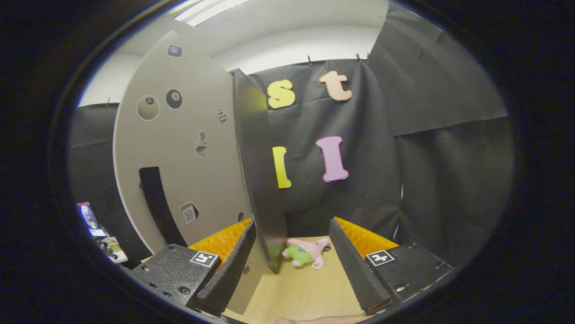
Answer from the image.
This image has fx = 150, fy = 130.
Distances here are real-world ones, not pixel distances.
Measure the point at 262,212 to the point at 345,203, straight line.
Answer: 66.9 cm
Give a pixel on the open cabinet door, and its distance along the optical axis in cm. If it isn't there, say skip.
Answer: 259,178, 52.9 cm
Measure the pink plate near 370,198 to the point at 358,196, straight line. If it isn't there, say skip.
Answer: skip
